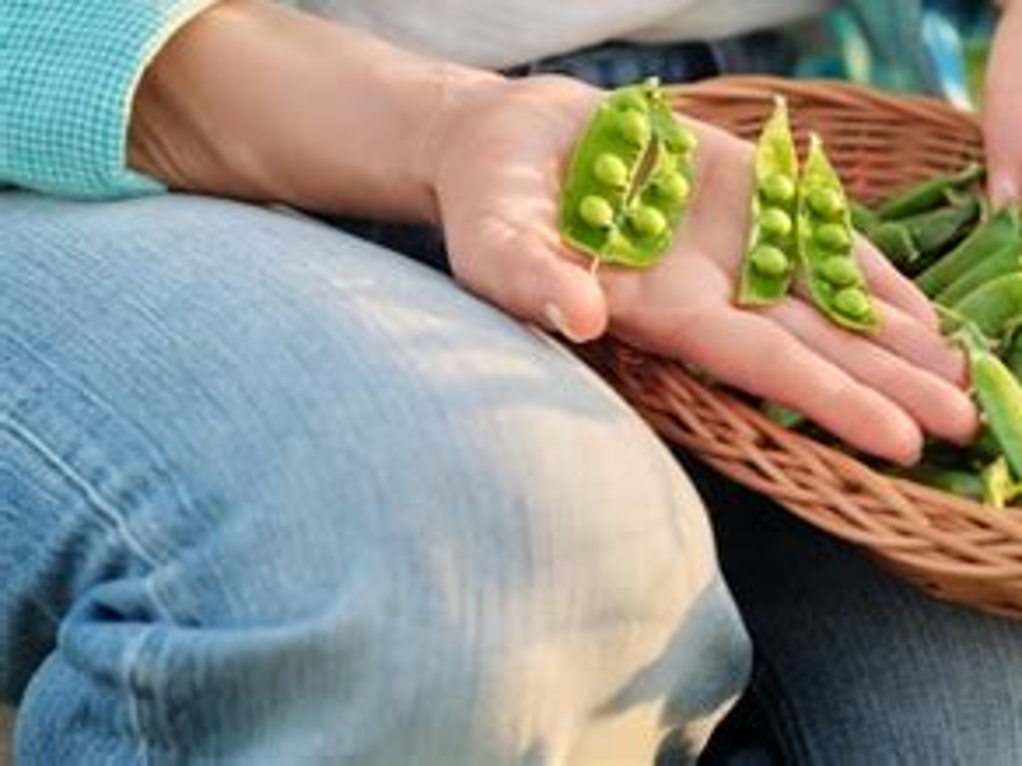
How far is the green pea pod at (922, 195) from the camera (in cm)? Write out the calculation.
Endpoints: (874, 212), (984, 175)
True size ≈ 3.9 cm
Size in pixels = √((984 - 874)² + (212 - 175)²) = 116 px
Focal length ≈ 5220 px
Depth = focal length × true size / size in pixels = 5220 × 3.9 / 116 = 175.5 cm
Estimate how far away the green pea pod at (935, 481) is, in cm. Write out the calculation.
Endpoints: (887, 471), (978, 496)
True size ≈ 2.8 cm
Size in pixels = √((978 - 887)² + (496 - 471)²) = 94 px
Depth = focal length × true size / size in pixels = 5220 × 2.8 / 94 = 155.5 cm
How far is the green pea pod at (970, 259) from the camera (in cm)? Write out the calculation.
Endpoints: (934, 298), (1021, 215)
True size ≈ 3.9 cm
Size in pixels = √((1021 - 934)² + (298 - 215)²) = 120 px
Depth = focal length × true size / size in pixels = 5220 × 3.9 / 120 = 169.7 cm
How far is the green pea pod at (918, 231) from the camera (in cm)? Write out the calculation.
Endpoints: (869, 238), (980, 210)
True size ≈ 3.7 cm
Size in pixels = √((980 - 869)² + (238 - 210)²) = 114 px
Depth = focal length × true size / size in pixels = 5220 × 3.7 / 114 = 169.4 cm
